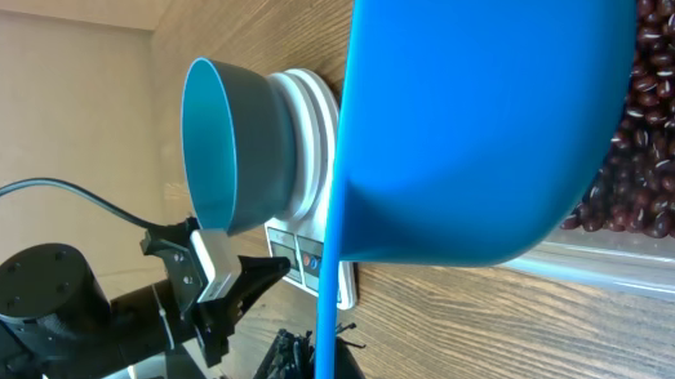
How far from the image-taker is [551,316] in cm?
22.6

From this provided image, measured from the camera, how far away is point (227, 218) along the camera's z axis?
16.61 inches

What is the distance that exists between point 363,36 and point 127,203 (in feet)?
3.747

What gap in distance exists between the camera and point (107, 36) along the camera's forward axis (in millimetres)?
1021

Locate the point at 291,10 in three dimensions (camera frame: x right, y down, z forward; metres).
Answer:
(-0.049, -0.187, 0.443)

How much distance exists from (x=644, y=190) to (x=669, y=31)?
5.7cm

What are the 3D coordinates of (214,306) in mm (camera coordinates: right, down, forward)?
(-95, 91, 318)

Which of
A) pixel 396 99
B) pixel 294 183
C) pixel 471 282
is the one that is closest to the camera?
pixel 396 99

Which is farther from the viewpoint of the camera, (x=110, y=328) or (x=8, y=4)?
(x=8, y=4)

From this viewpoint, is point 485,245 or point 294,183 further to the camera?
point 294,183

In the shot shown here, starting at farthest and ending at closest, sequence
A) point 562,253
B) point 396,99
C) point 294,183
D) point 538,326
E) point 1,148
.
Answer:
point 1,148
point 294,183
point 538,326
point 562,253
point 396,99

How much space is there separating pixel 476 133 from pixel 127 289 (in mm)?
1211

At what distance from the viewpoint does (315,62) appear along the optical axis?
408 millimetres

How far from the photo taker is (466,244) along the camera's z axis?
0.335 ft

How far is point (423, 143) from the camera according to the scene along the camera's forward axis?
0.091 meters

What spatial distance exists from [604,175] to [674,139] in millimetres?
26

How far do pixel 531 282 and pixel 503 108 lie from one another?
0.174 m

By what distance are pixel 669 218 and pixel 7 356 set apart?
1.195 feet

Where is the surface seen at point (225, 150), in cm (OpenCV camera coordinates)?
(-12.2, -4.2, 45.0)

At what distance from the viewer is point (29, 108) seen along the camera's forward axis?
3.057 feet

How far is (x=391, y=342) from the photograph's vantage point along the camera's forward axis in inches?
13.47

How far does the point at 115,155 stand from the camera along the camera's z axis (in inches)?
41.53

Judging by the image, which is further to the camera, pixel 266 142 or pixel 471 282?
pixel 266 142
